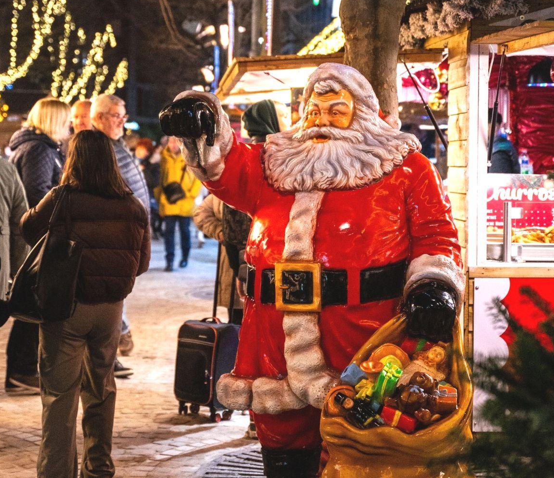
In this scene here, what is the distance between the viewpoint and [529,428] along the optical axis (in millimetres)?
1845

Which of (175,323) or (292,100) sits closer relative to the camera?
(292,100)

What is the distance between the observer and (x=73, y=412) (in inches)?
168

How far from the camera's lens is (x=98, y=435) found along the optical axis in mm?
4621

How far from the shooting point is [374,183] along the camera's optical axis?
12.5 feet

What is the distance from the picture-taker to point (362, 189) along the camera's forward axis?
149 inches

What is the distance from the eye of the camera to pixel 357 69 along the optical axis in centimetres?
514

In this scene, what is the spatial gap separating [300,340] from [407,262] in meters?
0.62

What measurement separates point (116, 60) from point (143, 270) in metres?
40.8

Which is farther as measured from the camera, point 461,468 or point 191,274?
point 191,274

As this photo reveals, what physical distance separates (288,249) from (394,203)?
0.52 meters

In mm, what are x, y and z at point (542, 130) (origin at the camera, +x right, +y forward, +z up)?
(2183, 6961, 893)

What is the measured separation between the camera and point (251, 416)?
5659 mm

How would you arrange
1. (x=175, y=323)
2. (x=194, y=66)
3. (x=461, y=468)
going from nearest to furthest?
(x=461, y=468) < (x=175, y=323) < (x=194, y=66)

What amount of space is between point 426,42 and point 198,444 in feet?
11.1

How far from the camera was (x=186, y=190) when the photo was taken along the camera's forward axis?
1333 cm

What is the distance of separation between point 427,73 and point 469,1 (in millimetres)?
1941

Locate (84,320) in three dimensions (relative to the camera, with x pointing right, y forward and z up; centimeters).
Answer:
(-99, 435, -42)

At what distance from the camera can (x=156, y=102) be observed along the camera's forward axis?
50.3 meters

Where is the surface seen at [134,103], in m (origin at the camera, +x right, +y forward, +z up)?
(-8.00, 47.59, 7.59)

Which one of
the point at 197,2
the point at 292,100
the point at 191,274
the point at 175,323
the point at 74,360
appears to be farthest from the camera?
the point at 197,2

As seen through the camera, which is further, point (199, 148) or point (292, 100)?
point (292, 100)

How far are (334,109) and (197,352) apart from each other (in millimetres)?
2538
